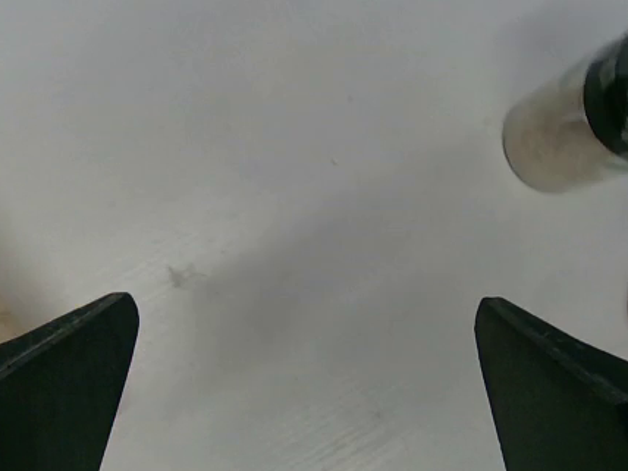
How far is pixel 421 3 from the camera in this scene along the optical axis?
0.347 metres

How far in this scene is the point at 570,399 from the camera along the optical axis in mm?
90

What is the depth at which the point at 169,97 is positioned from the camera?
1.068 ft

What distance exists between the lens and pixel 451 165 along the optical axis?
1.119 ft

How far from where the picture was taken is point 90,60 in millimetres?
322

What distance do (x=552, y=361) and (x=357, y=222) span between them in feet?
0.778

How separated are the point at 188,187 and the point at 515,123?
191mm

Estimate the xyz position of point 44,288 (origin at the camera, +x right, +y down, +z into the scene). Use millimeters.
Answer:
(-145, 28, 310)

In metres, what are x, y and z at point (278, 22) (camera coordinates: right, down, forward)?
(-0.021, -0.124, 0.336)

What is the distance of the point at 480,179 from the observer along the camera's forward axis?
1.123 feet

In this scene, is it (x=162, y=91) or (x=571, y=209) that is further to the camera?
(x=571, y=209)

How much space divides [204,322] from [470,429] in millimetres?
165

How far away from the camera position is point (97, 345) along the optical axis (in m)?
0.129

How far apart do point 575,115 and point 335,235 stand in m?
0.140

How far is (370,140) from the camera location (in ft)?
1.104

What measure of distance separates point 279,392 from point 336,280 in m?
0.070

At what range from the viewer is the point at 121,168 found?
1.048 ft

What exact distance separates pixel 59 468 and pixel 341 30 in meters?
0.291

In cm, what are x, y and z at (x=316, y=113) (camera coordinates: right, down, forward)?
(0.1, -7.1, 33.4)

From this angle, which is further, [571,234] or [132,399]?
[571,234]
